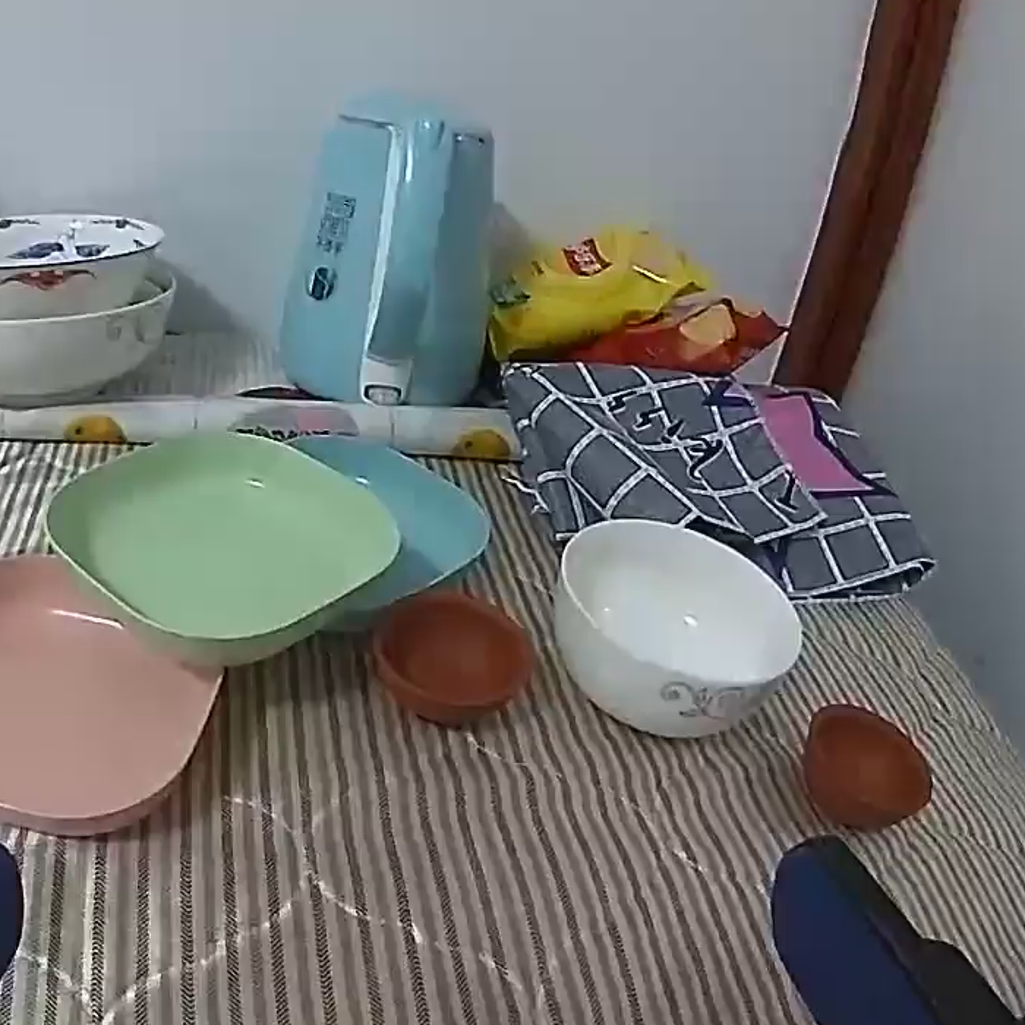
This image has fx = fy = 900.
If you push the green plate @ x=223, y=542 toward the centre of the photo, on which side of it are you, right or left?
Left.
Would the test x > width / 2 evaluate to true for the green plate @ x=223, y=542?
No.
